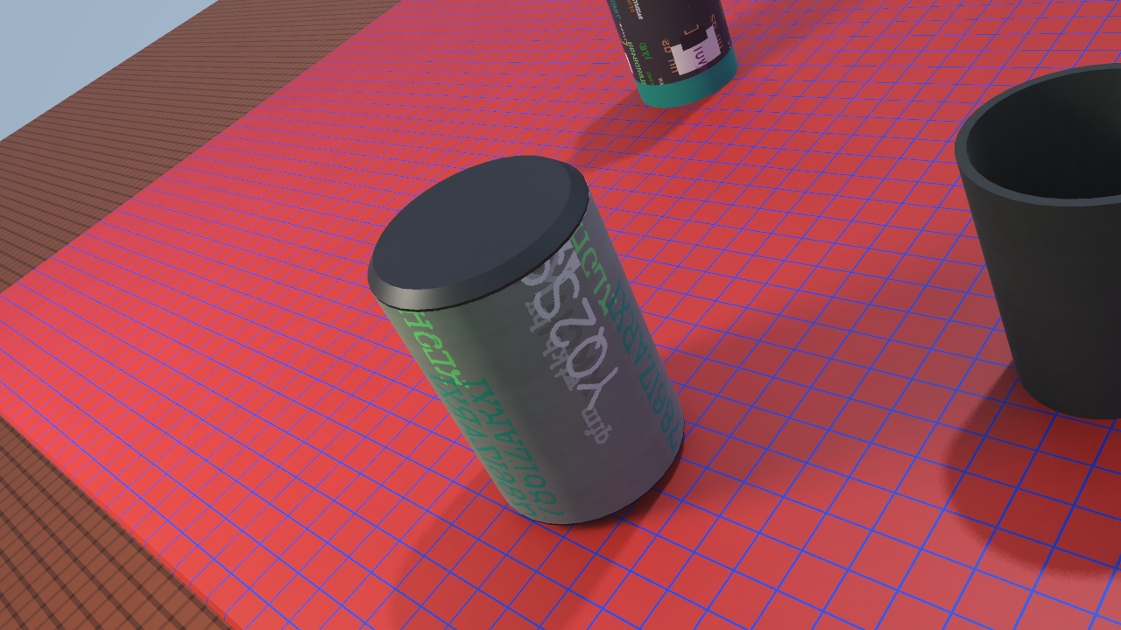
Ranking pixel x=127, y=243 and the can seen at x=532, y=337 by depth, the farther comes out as pixel x=127, y=243.
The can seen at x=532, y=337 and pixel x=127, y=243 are 523 mm apart.
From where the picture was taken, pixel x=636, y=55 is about 514 mm away.
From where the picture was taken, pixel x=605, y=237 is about 281 mm away.
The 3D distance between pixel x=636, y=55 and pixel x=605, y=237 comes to 265 mm.
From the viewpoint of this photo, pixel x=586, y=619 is 290 mm away.
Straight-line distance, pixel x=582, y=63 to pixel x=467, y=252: 387 mm.
